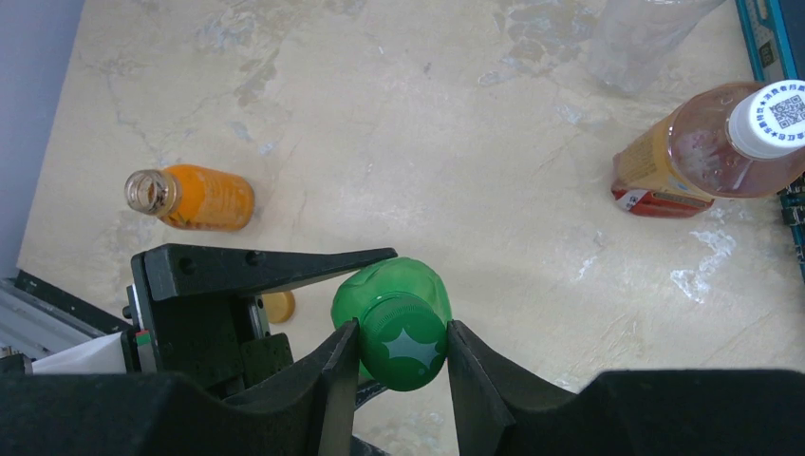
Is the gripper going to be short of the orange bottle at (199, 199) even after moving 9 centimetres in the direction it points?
Yes.
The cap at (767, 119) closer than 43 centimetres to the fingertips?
Yes.
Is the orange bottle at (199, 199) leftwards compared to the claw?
Yes.
